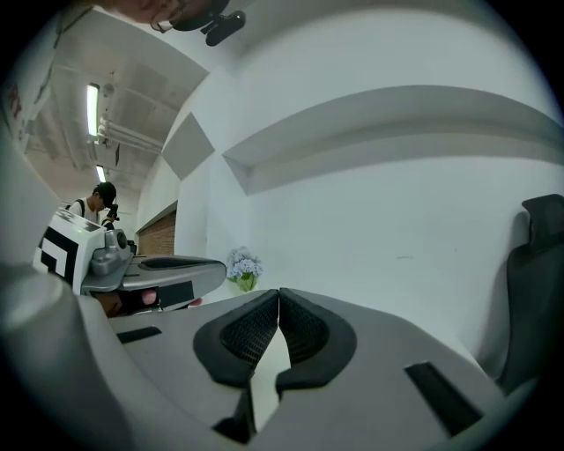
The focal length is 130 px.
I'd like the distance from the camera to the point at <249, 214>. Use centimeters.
59 cm.
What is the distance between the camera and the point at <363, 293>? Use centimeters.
34 cm.
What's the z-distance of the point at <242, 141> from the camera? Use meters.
0.45 m.
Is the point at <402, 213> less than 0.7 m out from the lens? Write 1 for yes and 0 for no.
1
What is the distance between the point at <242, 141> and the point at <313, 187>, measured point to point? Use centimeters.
32 cm.
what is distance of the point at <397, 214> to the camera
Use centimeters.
31 cm.
